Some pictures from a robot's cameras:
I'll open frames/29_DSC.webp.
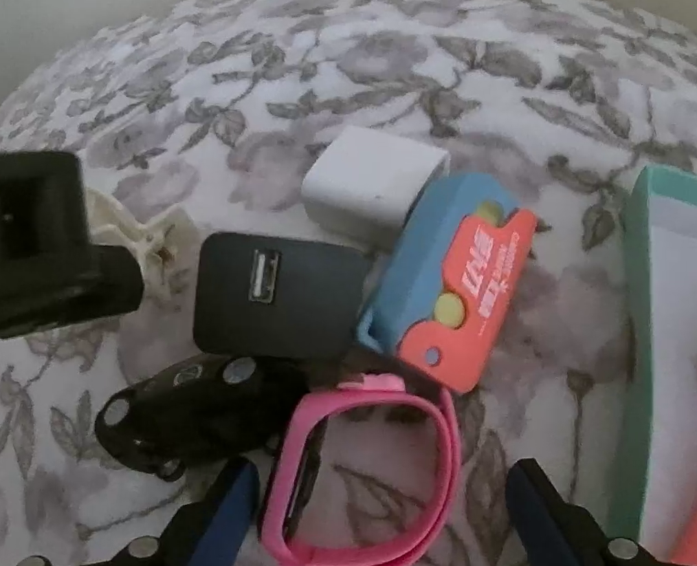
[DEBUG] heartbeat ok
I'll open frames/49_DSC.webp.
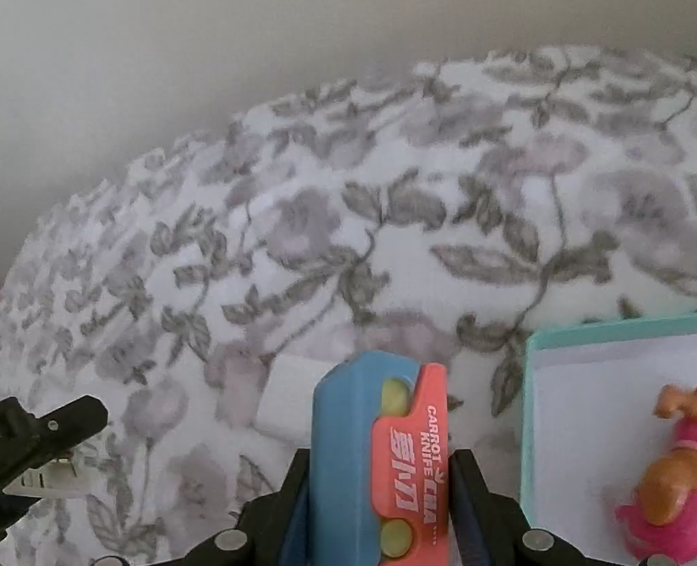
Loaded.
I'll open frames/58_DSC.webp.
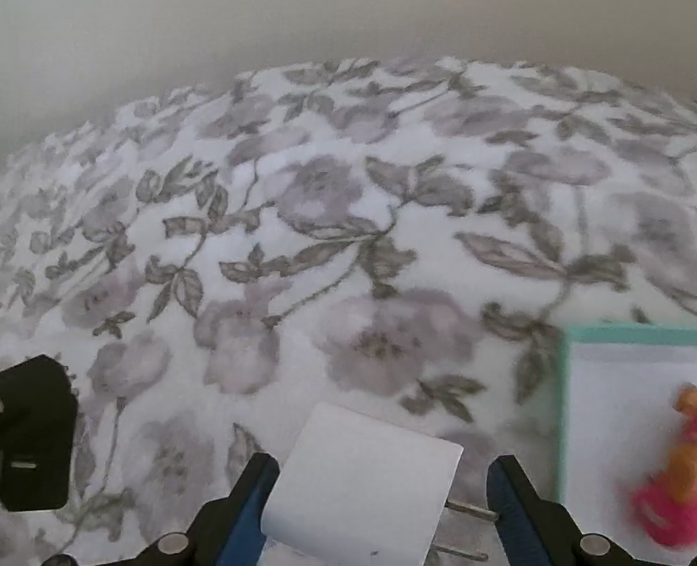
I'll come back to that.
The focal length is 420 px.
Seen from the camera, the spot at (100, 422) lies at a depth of 21.3 cm.
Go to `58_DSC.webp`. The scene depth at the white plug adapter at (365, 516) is 8.8 cm.
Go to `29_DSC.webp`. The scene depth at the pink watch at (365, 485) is 11.9 cm.
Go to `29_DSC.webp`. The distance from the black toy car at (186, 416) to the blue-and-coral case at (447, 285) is 8.6 cm.
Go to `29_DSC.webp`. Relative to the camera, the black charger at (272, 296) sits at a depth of 10.7 cm.
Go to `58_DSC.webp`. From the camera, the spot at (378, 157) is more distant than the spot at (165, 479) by 9.6 cm.
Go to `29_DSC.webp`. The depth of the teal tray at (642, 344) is 10.1 cm.
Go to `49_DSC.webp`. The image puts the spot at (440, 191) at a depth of 24.5 cm.
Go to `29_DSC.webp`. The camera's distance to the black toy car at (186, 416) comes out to 11.5 cm.
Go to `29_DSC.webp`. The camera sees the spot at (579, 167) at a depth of 16.7 cm.
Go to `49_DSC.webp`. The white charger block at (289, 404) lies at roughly 18.6 cm from the camera.
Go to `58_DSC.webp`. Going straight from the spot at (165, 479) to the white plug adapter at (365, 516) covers 14.5 cm.
